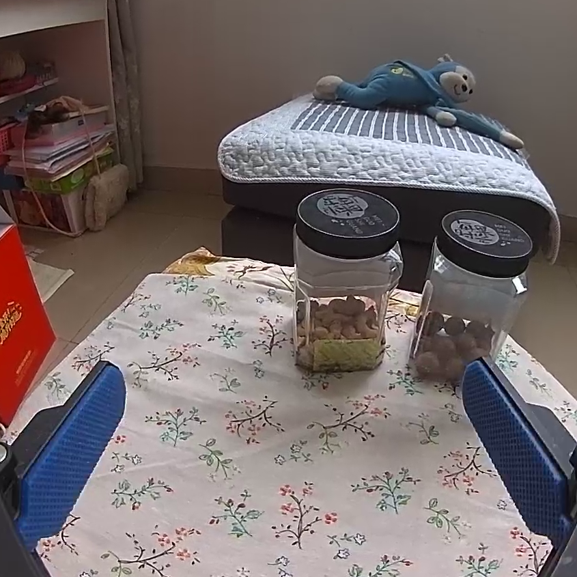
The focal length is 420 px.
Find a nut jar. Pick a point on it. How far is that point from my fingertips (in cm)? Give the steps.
Where the fingertips would meet: at (293, 358), depth: about 13.1 cm
Nut jar: at (345, 229), depth: about 34.6 cm
Forward = object depth - fingertip depth = 34.6 - 13.1 = 21.5 cm
Right of the fingertips: about 4.3 cm
Down from the fingertips: about -5.1 cm
Total distance = sqrt(forward^2 + right^2 + down^2) = sqrt(21.5^2 + 4.3^2 + (-5.1)^2) = 22.5 cm
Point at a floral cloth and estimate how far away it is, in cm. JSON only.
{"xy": [255, 494], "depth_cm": 30.0}
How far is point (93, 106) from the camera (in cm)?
116.0
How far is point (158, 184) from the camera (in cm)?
141.0
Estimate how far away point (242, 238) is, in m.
0.743
